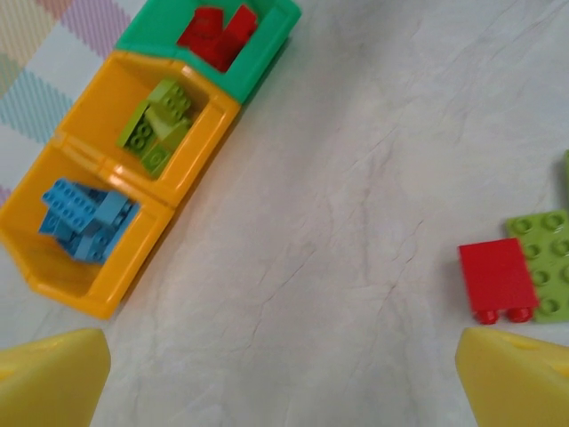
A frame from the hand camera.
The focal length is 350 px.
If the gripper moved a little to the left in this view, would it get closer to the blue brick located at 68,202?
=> yes
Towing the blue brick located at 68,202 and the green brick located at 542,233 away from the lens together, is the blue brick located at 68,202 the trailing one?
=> no
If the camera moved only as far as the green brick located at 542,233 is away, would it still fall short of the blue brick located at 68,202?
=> yes
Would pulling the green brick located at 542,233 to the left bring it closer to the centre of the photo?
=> yes
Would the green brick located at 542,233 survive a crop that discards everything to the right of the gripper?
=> no
